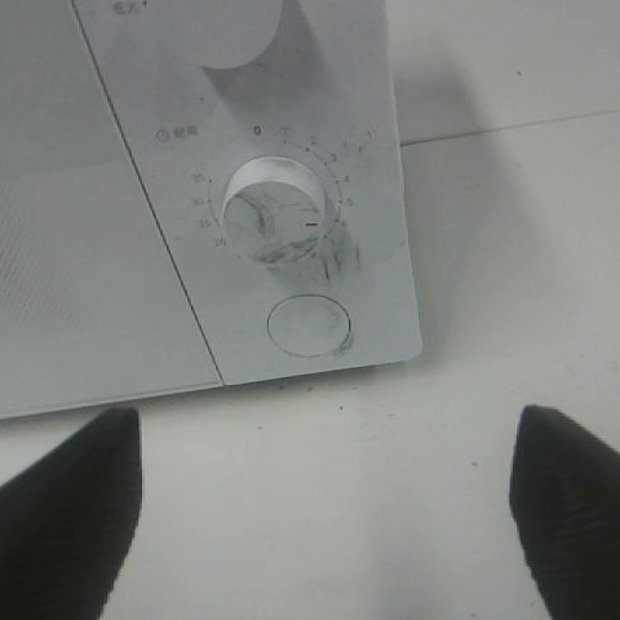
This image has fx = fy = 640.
fingertip distance (the round door button at [309, 326]) ... 155 mm
gripper approach offset of the microwave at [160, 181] ... 132 mm
the microwave left/right of gripper ... left
